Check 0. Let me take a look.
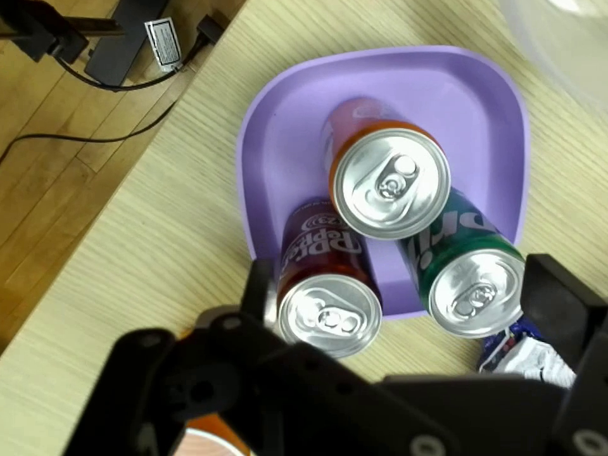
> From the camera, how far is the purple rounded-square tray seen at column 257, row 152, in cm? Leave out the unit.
30.8
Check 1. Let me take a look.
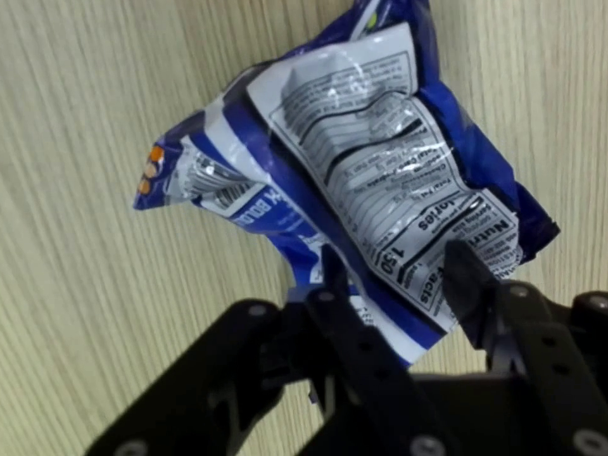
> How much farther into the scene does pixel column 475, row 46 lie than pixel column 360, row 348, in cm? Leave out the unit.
8.4
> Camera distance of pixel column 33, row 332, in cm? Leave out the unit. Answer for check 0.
36.8
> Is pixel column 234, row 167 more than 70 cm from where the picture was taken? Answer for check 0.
no
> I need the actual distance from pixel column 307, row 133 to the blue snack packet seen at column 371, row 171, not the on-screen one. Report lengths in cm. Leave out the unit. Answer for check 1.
2.4
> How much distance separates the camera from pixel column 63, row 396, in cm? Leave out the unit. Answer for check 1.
24.5
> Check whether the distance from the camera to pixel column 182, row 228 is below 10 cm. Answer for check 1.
no
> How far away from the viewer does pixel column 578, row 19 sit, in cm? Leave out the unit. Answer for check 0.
28.0
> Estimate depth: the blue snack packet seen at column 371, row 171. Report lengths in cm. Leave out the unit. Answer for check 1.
15.0
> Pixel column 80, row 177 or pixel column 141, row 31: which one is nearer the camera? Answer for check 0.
pixel column 141, row 31
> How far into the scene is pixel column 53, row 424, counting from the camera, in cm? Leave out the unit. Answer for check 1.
25.1
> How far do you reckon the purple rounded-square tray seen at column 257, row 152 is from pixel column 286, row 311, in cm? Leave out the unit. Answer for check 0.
12.2
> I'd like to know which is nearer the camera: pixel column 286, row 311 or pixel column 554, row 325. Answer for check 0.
pixel column 554, row 325
